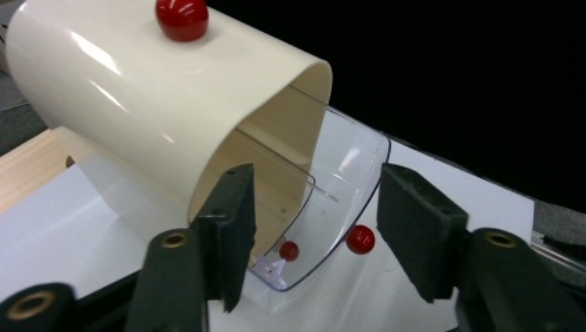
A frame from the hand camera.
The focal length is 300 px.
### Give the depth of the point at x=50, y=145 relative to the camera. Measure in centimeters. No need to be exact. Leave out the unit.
39

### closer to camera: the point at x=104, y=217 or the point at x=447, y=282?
point at x=447, y=282

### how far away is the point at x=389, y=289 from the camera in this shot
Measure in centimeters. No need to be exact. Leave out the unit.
30

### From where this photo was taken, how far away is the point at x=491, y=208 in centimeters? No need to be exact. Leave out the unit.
37

